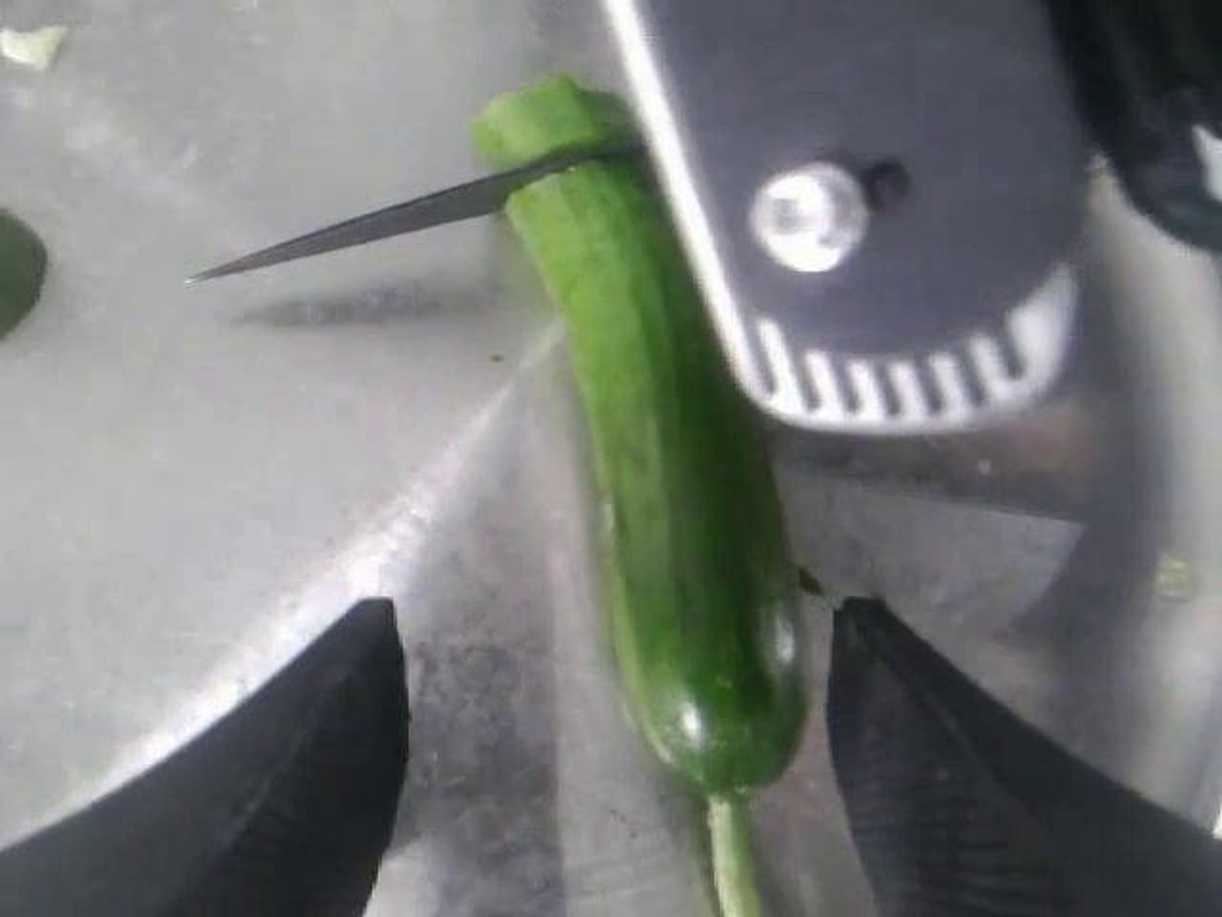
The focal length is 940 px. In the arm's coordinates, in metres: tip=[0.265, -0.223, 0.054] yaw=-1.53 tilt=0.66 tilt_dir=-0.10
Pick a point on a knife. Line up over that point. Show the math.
Knife: pixel (411, 214)
Going straight down, the gripper lands at: (601, 672)
Gap right in the picture ≈ -0.034 m
Gap up in the picture ≈ 0.076 m
Picture right, in the arm's axes = (cos(yaw), sin(yaw)) = (cos(-1.53), sin(-1.53)) = (0.041, -0.999)
Picture up, in the arm's axes = (-sin(yaw), cos(yaw)) = (0.999, 0.041)
Move = gap right × picture right + gap up × picture up = -0.034 × (0.041, -0.999) + 0.076 × (0.999, 0.041) = (0.075, 0.037) m
Target = tip + move = (0.265, -0.223) + (0.075, 0.037) = (0.340, -0.186) m
Distance to move = √(0.075² + 0.037²) = 0.084 m
Already lined up (within 0.02 m)? 0.084 ≥ 0.02, so no
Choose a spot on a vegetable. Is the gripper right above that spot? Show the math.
Vegetable: pixel (669, 497)
Going straight down, the gripper lands at: (601, 672)
Gap right in the picture ≈ 0.006 m
Gap up in the picture ≈ 0.021 m
Picture right, in the arm's axes = (cos(yaw), sin(yaw)) = (cos(-1.53), sin(-1.53)) = (0.041, -0.999)
Picture up, in the arm's axes = (-sin(yaw), cos(yaw)) = (0.999, 0.041)
Move = gap right × picture right + gap up × picture up = 0.006 × (0.041, -0.999) + 0.021 × (0.999, 0.041) = (0.021, -0.005) m
Target = tip + move = (0.265, -0.223) + (0.021, -0.005) = (0.286, -0.228) m
Distance to move = √(0.021² + (-0.005)²) = 0.022 m
Lined up (within 0.02 m)? 0.022 ≥ 0.02, so no
